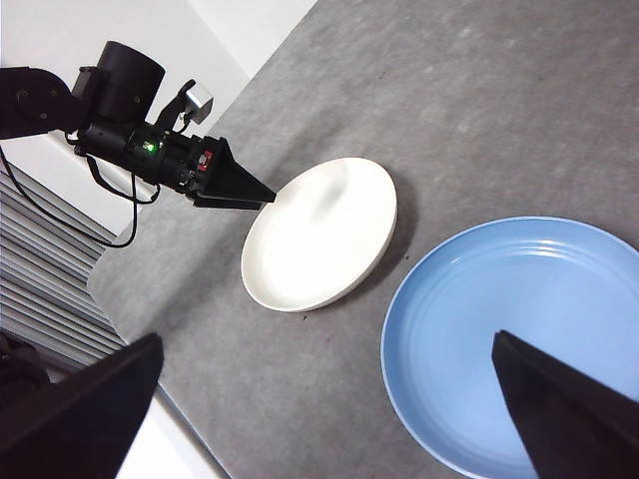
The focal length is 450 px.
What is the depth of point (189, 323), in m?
0.558
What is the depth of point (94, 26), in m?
1.218
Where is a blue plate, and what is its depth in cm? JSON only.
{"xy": [553, 281], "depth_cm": 34.1}
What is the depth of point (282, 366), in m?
0.442
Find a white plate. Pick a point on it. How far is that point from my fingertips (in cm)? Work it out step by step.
Where the fingertips would meet: at (331, 346), depth ≈ 12.3 cm
White plate: at (316, 241), depth ≈ 51.5 cm
Forward = object depth - fingertip depth = 51.5 - 12.3 = 39.2 cm
Right of the fingertips ≈ -1.4 cm
Down from the fingertips ≈ -2.5 cm
Distance = √(forward² + right² + down²) = √(39.2² + (-1.4)² + (-2.5)²) = 39.3 cm
